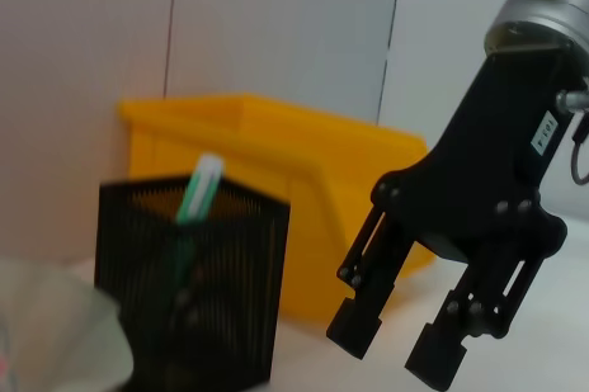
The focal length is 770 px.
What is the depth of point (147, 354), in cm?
38.2
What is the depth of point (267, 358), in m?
0.434
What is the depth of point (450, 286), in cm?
63.0
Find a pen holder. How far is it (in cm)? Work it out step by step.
Position in the image: (196, 286)
Endpoints: (108, 293), (276, 307)
Span in the image = sqrt((276 - 108)**2 + (307 - 293)**2) = 169 px
True span ~ 8.7 cm
Depth = focal length * true span / span in the image = 770 * 8.7 / 169 = 39.6 cm
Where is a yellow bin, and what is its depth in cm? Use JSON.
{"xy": [350, 155], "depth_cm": 62.6}
